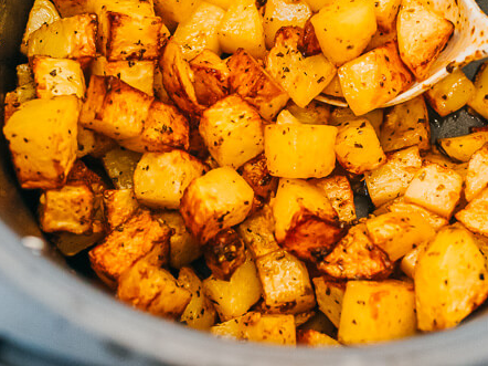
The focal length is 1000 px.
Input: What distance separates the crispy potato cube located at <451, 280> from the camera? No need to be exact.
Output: Around 12 inches.
